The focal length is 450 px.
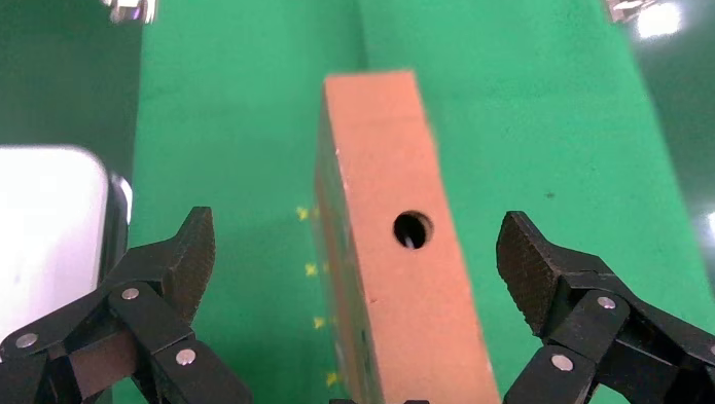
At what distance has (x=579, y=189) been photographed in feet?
1.628

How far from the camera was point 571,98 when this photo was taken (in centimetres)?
53.3

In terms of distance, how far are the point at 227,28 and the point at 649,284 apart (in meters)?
0.551

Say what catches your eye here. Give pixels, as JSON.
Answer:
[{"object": "box", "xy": [401, 255]}]

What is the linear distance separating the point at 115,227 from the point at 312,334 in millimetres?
249

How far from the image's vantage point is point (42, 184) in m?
0.488

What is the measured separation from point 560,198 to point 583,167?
4.8cm

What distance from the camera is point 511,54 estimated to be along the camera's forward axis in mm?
557

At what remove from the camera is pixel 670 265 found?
0.471 m

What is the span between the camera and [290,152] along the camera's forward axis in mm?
500

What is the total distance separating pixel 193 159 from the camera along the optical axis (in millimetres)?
497

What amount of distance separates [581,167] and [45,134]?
2.046ft

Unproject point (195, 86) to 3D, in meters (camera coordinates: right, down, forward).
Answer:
(-0.194, -0.138, 0.526)

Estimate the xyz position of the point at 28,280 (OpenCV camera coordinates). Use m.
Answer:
(-0.352, 0.084, 0.456)

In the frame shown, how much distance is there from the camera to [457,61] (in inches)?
21.67
